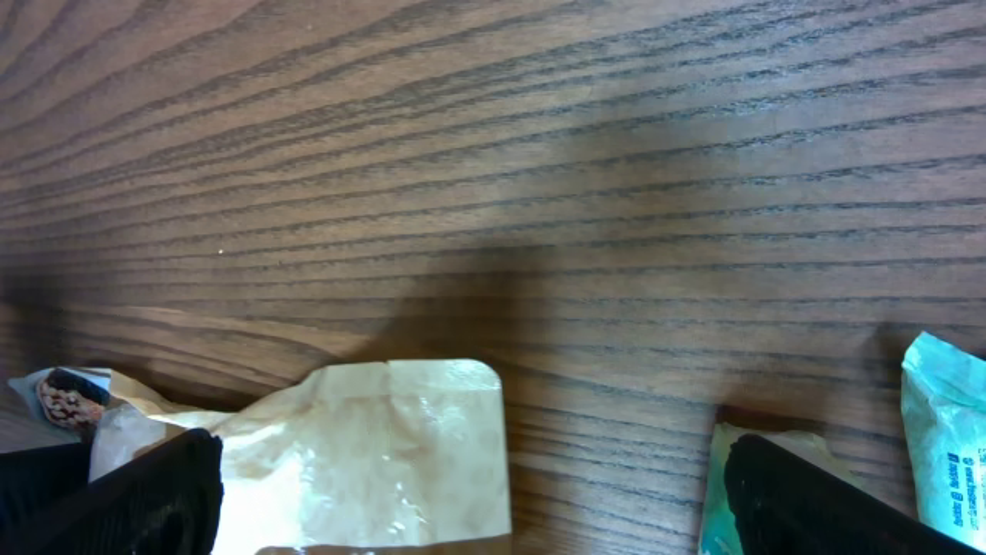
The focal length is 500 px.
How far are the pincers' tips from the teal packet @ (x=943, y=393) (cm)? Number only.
9.4
